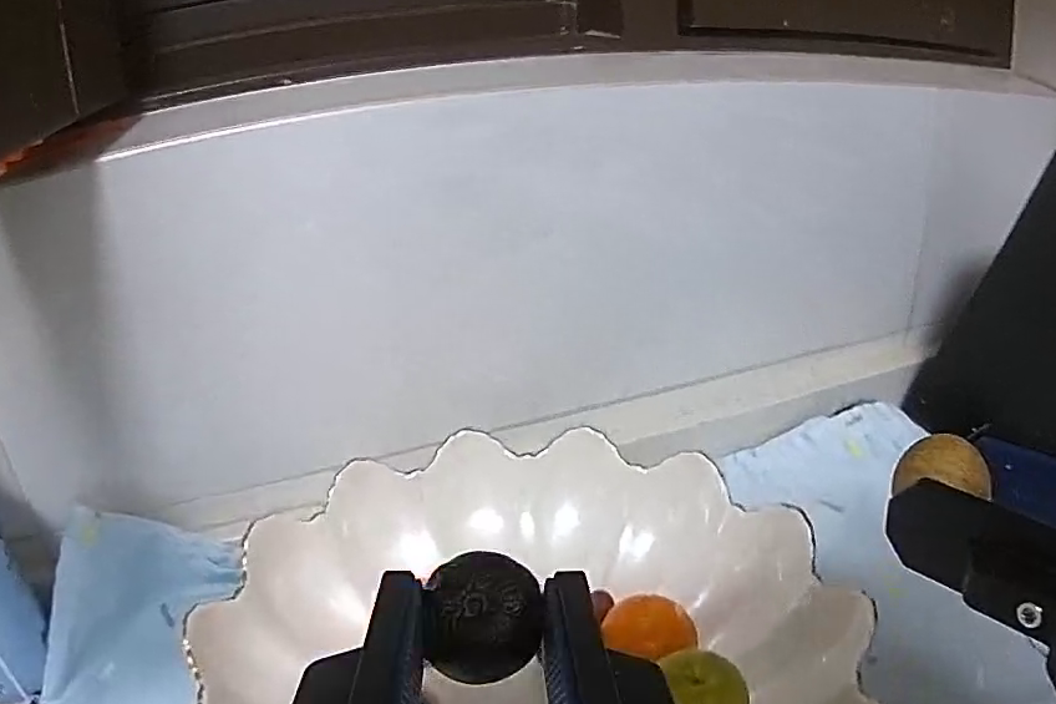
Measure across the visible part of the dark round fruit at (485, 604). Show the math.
Physical span ≈ 2.1 cm
Edges: (482, 683), (488, 553)
Span in pixels = sqrt((488 - 482)^2 + (683 - 553)^2) = 130 px
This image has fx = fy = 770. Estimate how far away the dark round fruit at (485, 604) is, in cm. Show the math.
Depth = focal length * physical span / span in pixels = 770 * 2.1 / 130 = 12.4 cm
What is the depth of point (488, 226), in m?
0.364
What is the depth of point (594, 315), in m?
0.409
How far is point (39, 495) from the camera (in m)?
0.351
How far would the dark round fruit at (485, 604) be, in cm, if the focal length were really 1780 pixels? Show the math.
Depth = focal length * physical span / span in pixels = 1780 * 2.1 / 130 = 28.8 cm
